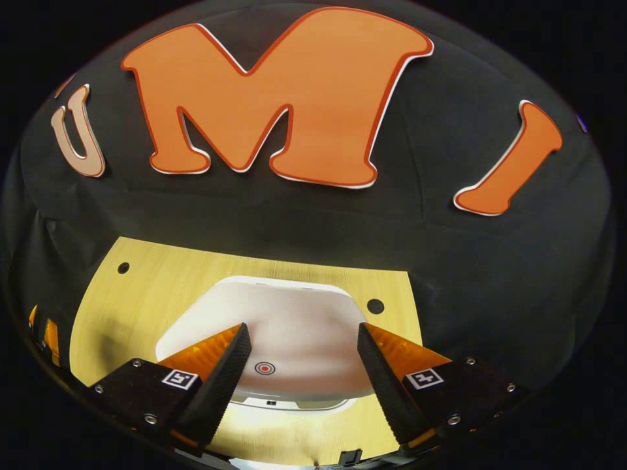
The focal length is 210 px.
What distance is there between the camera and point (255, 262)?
58.9 cm

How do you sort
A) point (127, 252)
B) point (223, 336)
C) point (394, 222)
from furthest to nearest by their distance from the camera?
1. point (127, 252)
2. point (394, 222)
3. point (223, 336)

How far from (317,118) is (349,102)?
41mm

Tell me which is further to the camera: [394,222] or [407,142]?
[394,222]

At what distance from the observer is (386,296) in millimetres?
577

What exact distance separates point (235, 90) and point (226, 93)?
11 millimetres

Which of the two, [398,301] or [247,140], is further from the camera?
[398,301]

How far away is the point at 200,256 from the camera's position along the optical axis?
57.0cm

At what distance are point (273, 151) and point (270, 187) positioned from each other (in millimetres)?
77

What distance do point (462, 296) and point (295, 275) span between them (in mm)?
582

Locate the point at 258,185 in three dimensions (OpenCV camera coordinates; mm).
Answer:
(-82, -86, 300)

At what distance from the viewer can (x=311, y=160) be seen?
9.73 inches

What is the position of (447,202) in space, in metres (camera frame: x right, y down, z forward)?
(0.229, -0.064, 0.302)

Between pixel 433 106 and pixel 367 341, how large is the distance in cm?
26.6

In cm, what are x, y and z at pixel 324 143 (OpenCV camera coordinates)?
(1.5, -12.1, 22.2)

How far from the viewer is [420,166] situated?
0.804ft

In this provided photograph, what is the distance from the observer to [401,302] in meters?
0.57

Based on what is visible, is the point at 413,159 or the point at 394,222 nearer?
the point at 413,159

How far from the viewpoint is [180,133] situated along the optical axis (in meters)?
0.20

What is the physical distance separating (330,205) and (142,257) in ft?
2.08

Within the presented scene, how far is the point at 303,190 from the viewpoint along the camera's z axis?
12.04 inches

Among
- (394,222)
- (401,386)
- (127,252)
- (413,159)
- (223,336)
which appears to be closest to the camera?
(401,386)

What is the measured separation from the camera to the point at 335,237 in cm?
44.0
